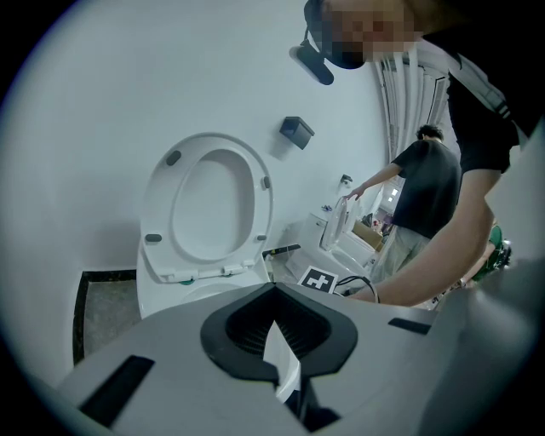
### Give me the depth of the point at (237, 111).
~47.7 cm.

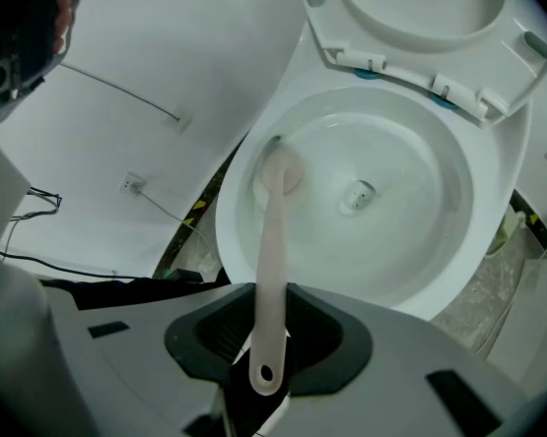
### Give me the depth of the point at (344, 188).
~38.4 cm.

